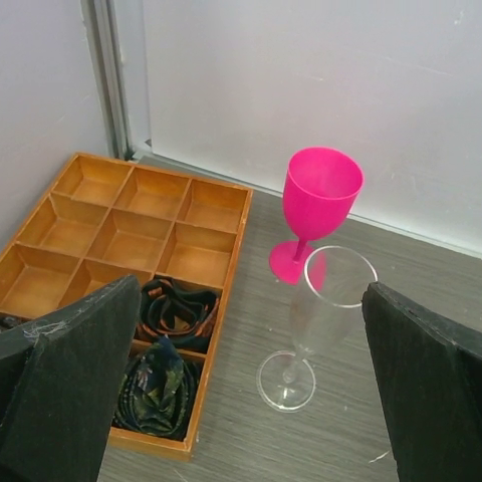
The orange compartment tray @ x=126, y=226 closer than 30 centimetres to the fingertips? no
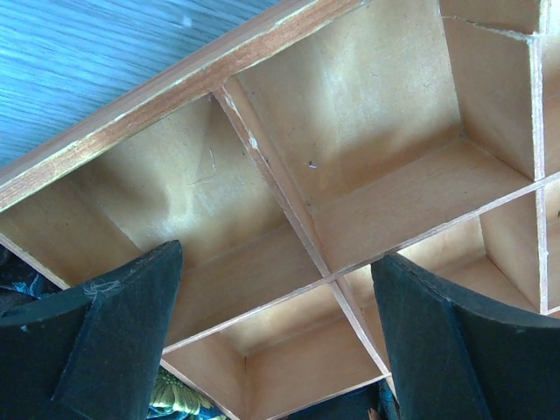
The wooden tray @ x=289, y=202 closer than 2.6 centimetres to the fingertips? no
